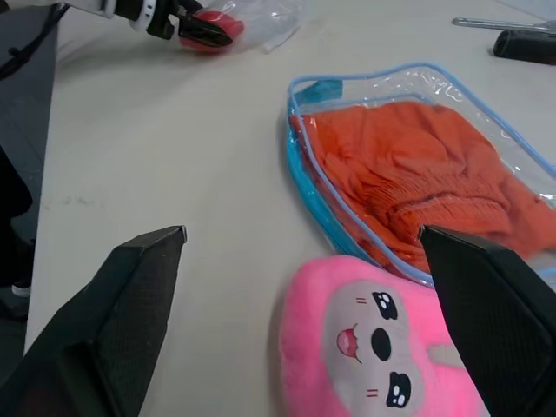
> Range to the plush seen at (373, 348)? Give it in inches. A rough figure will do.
~6 inches
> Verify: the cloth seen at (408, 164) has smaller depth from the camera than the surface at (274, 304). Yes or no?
No
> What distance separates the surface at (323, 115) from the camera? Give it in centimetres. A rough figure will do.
~33 centimetres
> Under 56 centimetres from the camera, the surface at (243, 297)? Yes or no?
Yes
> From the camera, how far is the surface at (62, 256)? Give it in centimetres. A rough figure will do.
~25 centimetres
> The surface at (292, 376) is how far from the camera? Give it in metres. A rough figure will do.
~0.16 metres
